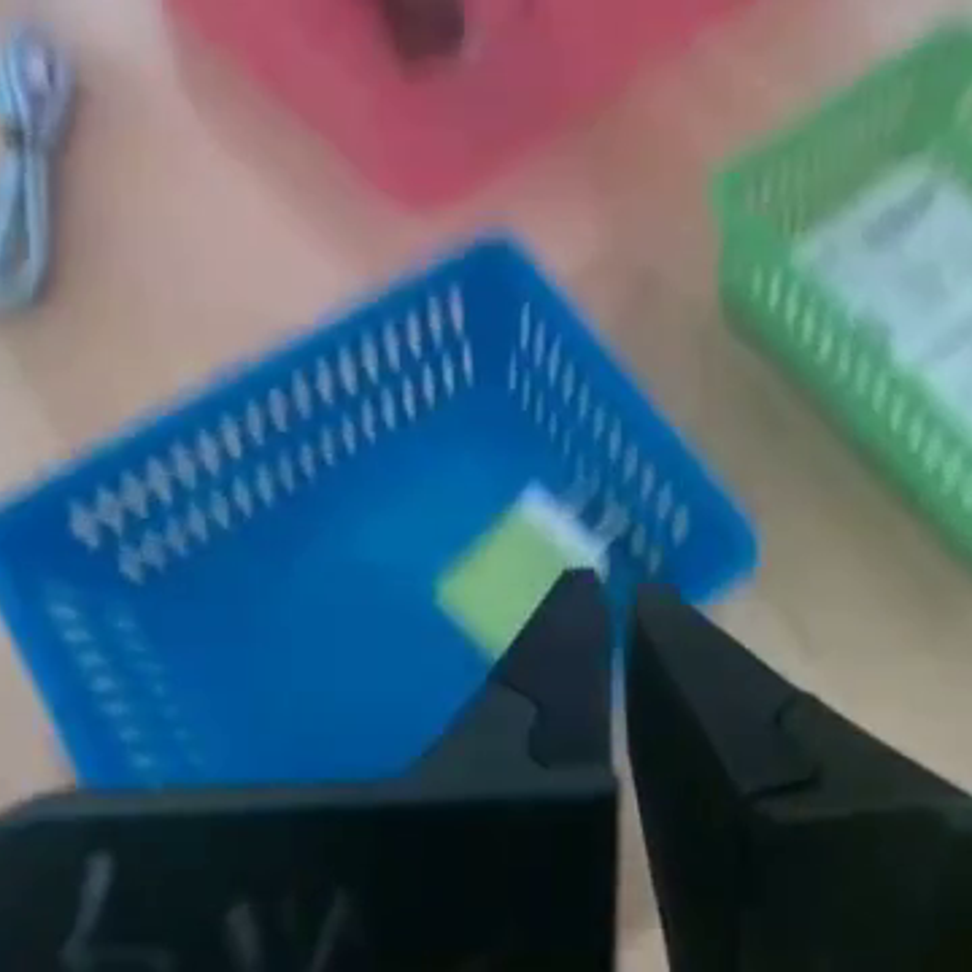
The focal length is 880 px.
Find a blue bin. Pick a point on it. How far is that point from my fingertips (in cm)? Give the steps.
Where the fingertips would meet: pixel (635, 630), depth ≈ 10.9 cm
Blue bin: pixel (271, 584), depth ≈ 25.6 cm
Forward = object depth − fingertip depth = 25.6 − 10.9 = 14.7 cm
Right of the fingertips ≈ -9.2 cm
Down from the fingertips ≈ 1.2 cm
Straight-line distance = √(forward² + right² + down²) = √(14.7² + (-9.2)² + 1.2²) = 17.4 cm
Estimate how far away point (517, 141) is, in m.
0.312
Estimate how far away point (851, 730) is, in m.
0.069
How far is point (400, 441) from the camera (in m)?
0.272
